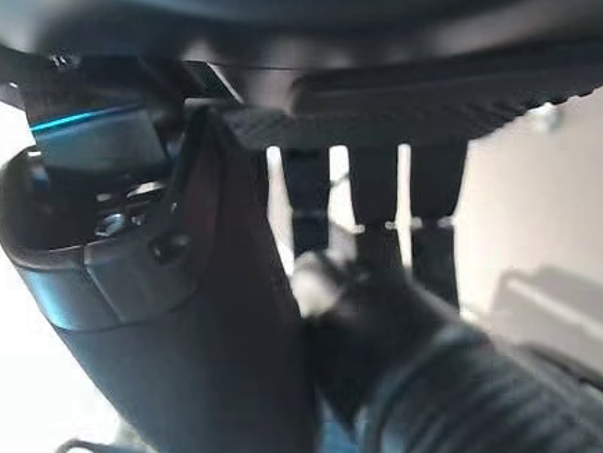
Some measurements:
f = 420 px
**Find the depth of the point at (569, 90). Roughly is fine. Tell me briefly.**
Estimated at 63 mm.

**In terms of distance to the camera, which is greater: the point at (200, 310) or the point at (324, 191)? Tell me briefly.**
The point at (324, 191) sits farther back.

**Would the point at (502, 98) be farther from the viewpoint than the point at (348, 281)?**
no

